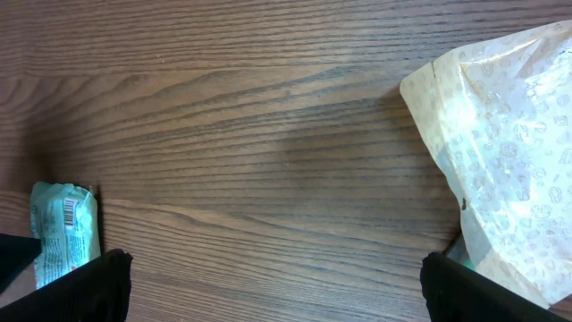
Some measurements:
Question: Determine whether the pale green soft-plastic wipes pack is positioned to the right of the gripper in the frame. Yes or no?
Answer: No

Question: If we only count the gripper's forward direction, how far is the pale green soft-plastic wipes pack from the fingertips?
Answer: 16.1 centimeters

